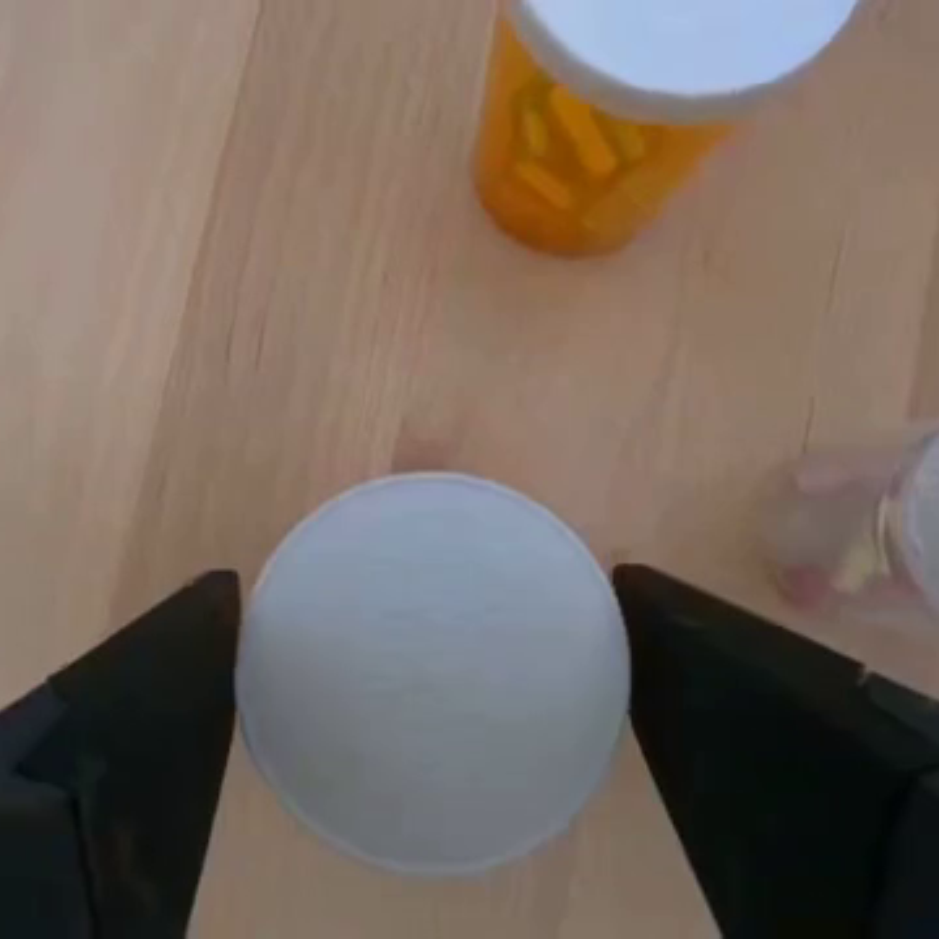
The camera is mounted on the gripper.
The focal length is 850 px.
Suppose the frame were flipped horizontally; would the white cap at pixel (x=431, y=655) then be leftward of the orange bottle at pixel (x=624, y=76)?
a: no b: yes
a
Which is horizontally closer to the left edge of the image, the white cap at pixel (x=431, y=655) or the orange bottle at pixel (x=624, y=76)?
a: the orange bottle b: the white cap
b
